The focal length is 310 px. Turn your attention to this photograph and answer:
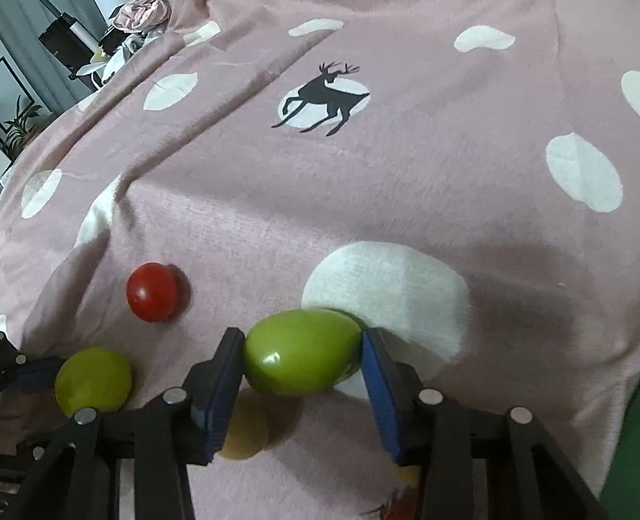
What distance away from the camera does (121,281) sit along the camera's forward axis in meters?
0.159

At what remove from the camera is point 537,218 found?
0.140m

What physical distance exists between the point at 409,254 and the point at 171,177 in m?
0.142

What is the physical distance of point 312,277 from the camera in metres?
0.126

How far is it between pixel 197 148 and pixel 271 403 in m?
0.168

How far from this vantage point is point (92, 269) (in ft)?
0.506

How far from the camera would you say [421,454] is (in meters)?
0.065

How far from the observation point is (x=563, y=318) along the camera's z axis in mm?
89

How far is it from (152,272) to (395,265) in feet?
0.375

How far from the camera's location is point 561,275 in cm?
12.3

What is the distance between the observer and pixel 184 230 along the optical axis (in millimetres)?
150

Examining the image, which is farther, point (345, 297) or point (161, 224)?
point (161, 224)

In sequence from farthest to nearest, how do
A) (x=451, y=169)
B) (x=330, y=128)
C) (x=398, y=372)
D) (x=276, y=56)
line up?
(x=276, y=56)
(x=330, y=128)
(x=451, y=169)
(x=398, y=372)

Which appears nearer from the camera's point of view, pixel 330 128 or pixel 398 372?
pixel 398 372

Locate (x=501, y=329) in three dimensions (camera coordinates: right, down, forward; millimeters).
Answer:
(68, 26, 101)

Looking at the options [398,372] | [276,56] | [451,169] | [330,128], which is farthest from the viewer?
[276,56]

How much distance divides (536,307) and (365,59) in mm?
250

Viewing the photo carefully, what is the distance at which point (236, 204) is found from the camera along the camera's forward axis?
142 mm

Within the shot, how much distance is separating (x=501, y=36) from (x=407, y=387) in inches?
13.26

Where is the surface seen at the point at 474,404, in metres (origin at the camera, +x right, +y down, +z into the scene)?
(0.060, 0.056, 0.101)

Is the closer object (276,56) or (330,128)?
(330,128)

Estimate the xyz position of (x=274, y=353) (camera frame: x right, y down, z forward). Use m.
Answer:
(-0.015, 0.032, 0.102)

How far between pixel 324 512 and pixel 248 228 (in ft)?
0.413
